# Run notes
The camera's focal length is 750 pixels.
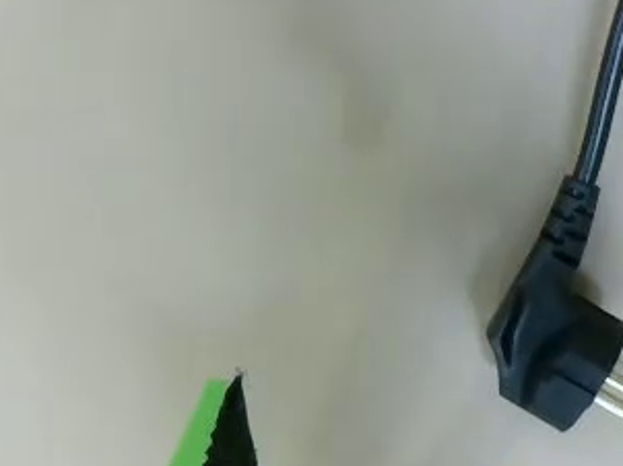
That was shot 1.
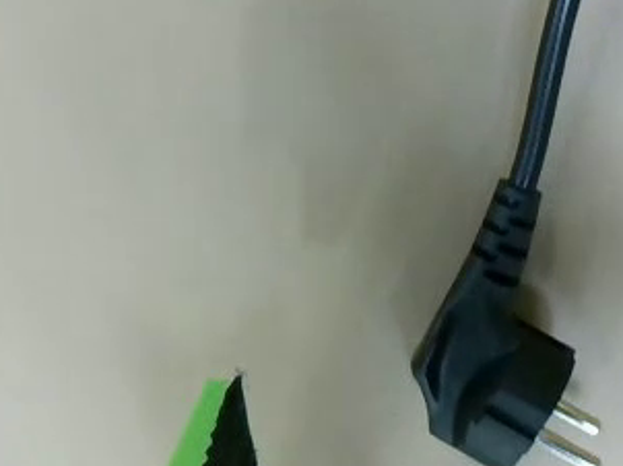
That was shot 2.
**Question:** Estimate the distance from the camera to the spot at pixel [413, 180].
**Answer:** 0.182 m

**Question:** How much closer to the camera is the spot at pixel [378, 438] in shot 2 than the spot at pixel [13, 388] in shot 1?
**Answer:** 0.032 m

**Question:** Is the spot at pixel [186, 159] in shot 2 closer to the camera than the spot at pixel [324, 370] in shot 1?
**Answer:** yep

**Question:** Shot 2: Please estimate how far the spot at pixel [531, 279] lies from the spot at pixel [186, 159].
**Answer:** 0.093 m

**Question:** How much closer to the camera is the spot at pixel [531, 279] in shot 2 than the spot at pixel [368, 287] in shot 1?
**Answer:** 0.031 m

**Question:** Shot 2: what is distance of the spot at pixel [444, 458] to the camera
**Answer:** 0.203 m

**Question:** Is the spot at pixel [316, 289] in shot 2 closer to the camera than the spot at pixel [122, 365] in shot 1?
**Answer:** yep

